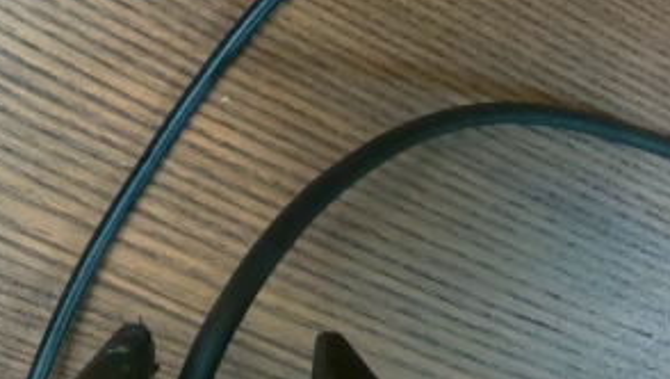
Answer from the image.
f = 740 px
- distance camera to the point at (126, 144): 12.5 centimeters
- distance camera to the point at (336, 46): 13.0 centimeters
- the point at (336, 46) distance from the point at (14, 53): 5.5 centimeters
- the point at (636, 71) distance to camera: 14.5 centimeters
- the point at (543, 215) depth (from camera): 14.8 centimeters
